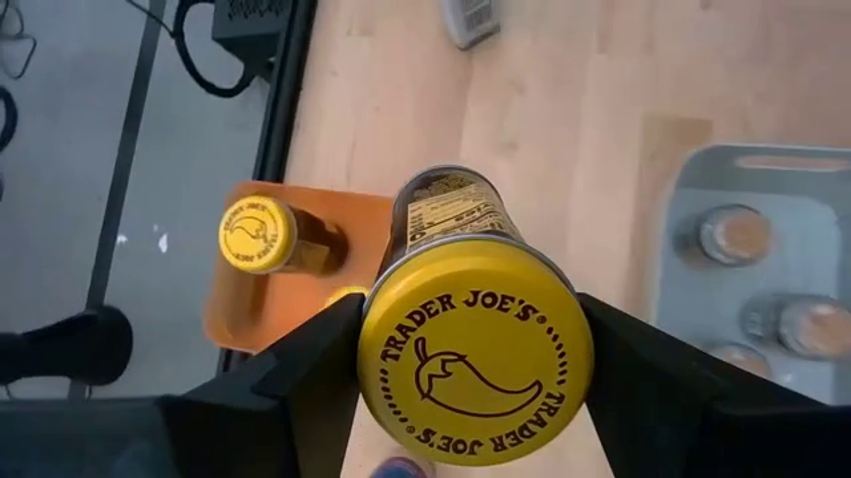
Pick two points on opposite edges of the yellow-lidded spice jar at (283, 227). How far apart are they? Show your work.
Physical span ≈ 4.5 cm
Endpoints: (282, 272), (284, 203)
Apparent span = √((284 - 282)² + (272 - 203)²) = 69 px
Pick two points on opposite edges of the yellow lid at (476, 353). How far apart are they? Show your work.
Physical span ≈ 4.5 cm
Endpoints: (359, 353), (592, 353)
Apparent span = 592 - 359 = 233 px
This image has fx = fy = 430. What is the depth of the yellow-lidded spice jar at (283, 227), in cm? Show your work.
Depth = focal length × physical span / apparent span = 430 × 4.5 / 69 = 28.0 cm
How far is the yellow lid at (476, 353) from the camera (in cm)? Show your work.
Depth = focal length × physical span / apparent span = 430 × 4.5 / 233 = 8.3 cm
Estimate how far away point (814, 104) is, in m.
0.31
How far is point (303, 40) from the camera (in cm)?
39.6
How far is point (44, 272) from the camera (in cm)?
150.5
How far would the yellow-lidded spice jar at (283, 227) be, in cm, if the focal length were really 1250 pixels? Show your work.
Depth = focal length × physical span / apparent span = 1250 × 4.5 / 69 = 81.5 cm
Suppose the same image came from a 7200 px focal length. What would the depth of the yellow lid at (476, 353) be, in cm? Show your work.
Depth = focal length × physical span / apparent span = 7200 × 4.5 / 233 = 139.1 cm
